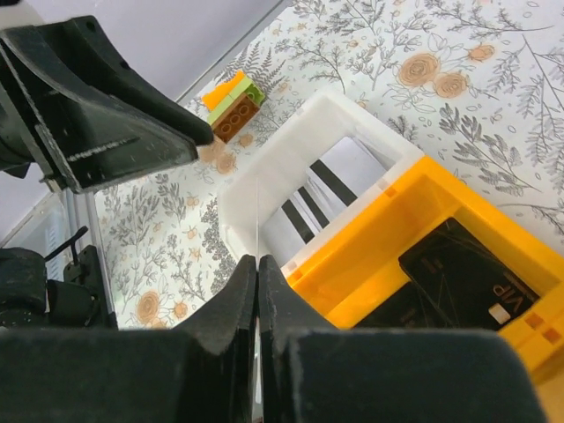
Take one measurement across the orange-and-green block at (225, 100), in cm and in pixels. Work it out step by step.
True span ≈ 6.3 cm
Opposite edges: (214, 89), (247, 122)
Apparent span = sqrt((247 - 214)^2 + (122 - 89)^2) = 47 px
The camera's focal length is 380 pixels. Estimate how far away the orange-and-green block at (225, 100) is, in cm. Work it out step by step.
Distance from the camera = focal length * true span / apparent span = 380 * 6.3 / 47 = 50.9 cm
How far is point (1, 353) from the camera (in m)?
0.03
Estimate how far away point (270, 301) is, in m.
0.09
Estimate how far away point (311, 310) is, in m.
0.09
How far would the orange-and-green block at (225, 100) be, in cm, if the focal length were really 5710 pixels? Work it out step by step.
Distance from the camera = focal length * true span / apparent span = 5710 * 6.3 / 47 = 765.4 cm
